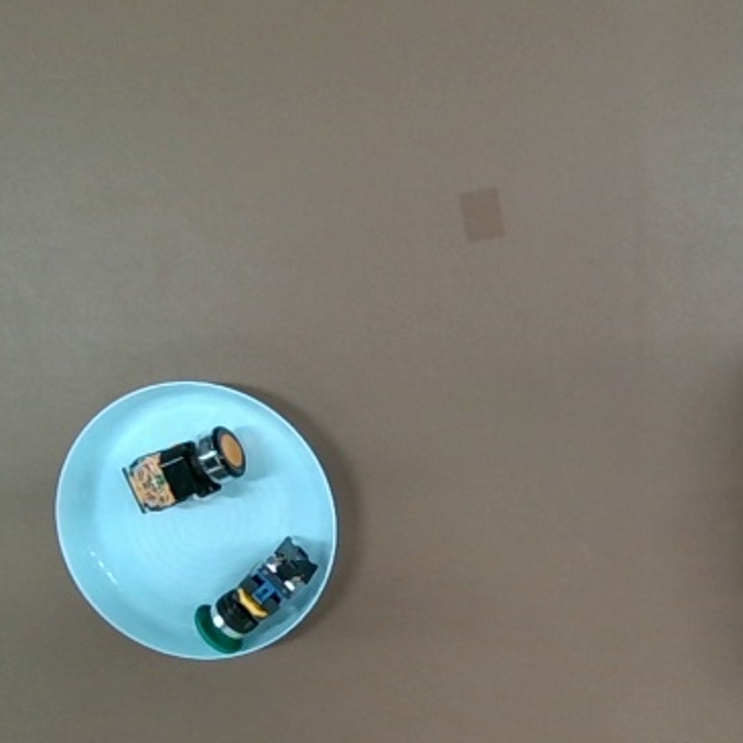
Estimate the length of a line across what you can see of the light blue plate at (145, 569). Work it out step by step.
Actual span: about 18.6 cm
Edge pixels: (94, 419), (298, 623)
Apparent span = sqrt((298 - 94)^2 + (623 - 419)^2) = 288 px
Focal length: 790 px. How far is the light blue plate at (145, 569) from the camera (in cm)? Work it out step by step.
Depth = focal length * actual span / apparent span = 790 * 18.6 / 288 = 51.0 cm
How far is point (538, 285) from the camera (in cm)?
49.2
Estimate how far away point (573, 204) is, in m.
0.482
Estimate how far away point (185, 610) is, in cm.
53.5
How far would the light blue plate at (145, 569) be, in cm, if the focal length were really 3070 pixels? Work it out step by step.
Depth = focal length * actual span / apparent span = 3070 * 18.6 / 288 = 198.3 cm
